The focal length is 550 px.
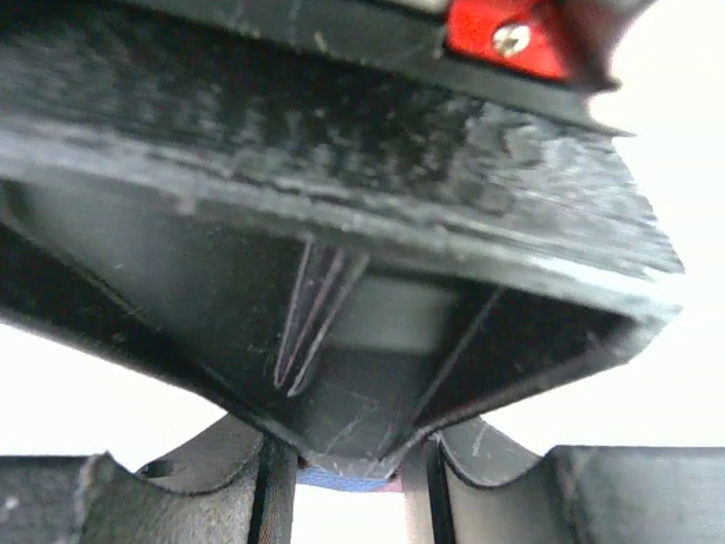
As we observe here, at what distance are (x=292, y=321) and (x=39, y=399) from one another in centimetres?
12.8

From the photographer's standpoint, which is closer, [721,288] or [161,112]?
[161,112]

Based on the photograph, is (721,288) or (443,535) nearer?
(443,535)

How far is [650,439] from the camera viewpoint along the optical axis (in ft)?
0.596

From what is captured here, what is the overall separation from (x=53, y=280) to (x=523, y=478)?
53 mm

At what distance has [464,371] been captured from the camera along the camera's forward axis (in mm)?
66

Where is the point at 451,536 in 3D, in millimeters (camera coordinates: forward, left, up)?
(63, -11, -32)

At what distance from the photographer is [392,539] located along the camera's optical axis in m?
0.189

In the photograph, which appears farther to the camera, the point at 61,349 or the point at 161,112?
the point at 61,349

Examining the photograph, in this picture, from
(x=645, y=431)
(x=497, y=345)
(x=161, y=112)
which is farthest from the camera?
(x=645, y=431)

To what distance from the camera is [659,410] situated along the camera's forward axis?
0.177 meters

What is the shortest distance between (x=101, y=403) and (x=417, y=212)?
6.05 inches

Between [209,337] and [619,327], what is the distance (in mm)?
50

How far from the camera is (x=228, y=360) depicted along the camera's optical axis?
0.074m

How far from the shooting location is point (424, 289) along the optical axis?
0.061 m

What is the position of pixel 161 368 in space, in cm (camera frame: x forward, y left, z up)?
(7.1, 2.6, -1.3)

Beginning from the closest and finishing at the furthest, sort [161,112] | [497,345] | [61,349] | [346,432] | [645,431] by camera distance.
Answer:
[161,112]
[497,345]
[346,432]
[61,349]
[645,431]

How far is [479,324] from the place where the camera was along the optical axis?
62 millimetres

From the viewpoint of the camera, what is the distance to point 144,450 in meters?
0.168

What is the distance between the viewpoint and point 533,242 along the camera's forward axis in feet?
0.123

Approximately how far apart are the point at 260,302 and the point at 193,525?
0.027 m

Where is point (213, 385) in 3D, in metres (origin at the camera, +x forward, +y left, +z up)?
(0.077, 0.021, -0.016)

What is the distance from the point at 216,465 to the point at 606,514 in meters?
0.054
